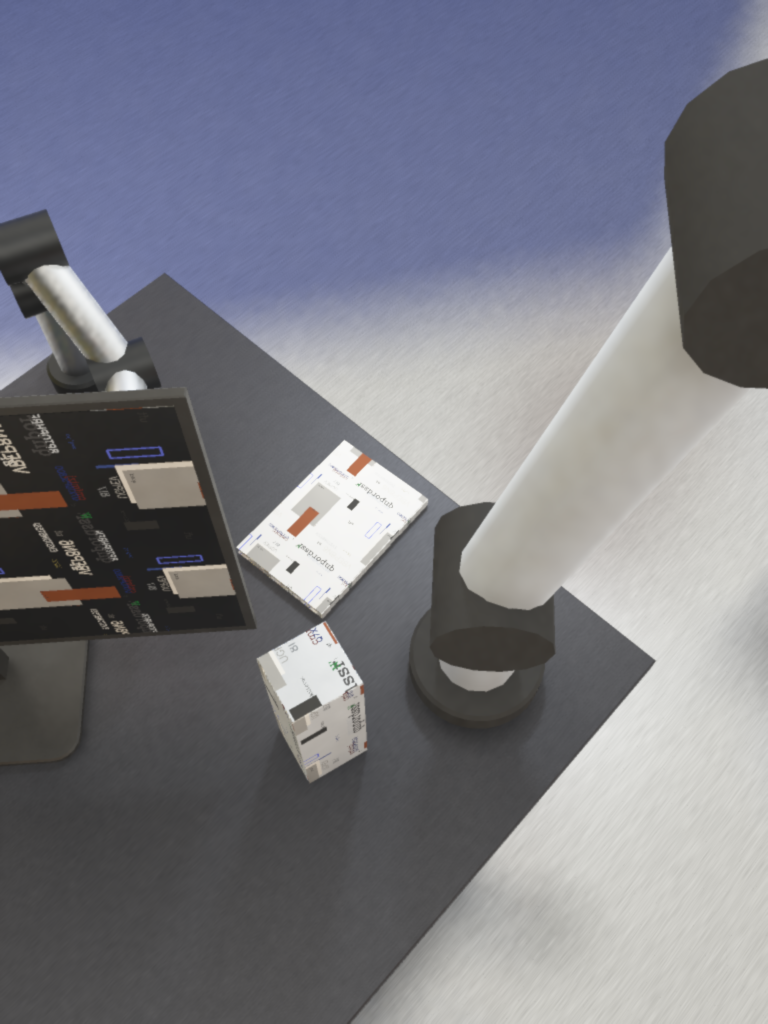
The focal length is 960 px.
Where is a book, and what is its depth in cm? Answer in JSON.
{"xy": [332, 528], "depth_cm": 110.6}
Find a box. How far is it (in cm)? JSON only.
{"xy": [316, 700], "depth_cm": 80.6}
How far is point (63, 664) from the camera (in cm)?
103.0
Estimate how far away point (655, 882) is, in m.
1.73
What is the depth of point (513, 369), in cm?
229.3
